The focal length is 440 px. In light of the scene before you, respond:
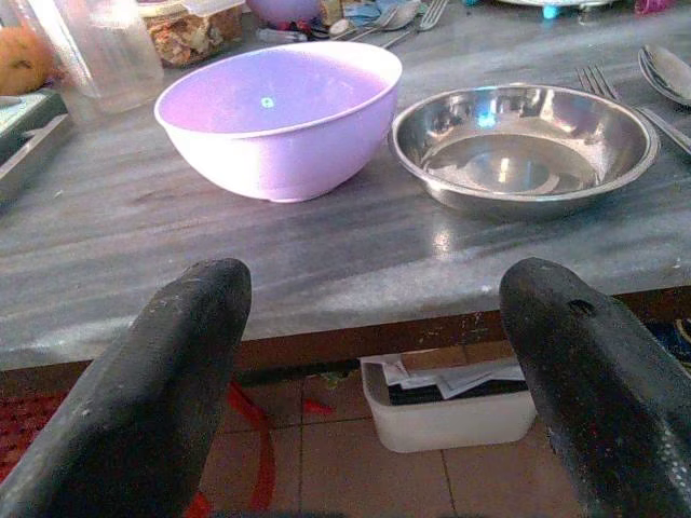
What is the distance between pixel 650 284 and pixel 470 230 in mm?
85

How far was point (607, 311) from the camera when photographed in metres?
0.072

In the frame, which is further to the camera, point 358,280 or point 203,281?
point 358,280

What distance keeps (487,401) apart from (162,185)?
1.992ft

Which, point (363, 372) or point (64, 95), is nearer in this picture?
point (64, 95)

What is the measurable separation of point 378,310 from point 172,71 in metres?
0.442

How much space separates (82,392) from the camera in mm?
58

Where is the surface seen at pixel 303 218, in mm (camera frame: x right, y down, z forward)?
(-27, -22, 251)

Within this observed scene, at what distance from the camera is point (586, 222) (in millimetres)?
219

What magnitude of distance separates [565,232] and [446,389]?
51.3 cm

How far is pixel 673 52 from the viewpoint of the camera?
0.372 meters

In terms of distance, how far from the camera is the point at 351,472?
838 mm

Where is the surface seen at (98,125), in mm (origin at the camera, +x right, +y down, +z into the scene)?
(-236, -124, 406)

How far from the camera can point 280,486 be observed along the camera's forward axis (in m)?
0.831

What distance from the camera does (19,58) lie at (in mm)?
485

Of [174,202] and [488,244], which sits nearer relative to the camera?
[488,244]

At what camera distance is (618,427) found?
62 millimetres

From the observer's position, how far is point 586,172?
0.243 metres

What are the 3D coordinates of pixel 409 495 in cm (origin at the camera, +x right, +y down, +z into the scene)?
(10.8, 43.7, 79.7)

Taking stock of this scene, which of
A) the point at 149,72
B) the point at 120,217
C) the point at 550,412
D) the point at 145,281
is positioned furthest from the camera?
the point at 149,72

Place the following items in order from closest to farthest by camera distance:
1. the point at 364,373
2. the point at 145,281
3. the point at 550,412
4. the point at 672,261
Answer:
1. the point at 550,412
2. the point at 672,261
3. the point at 145,281
4. the point at 364,373

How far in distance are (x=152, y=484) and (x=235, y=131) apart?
25.6 cm

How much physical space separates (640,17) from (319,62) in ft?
1.247
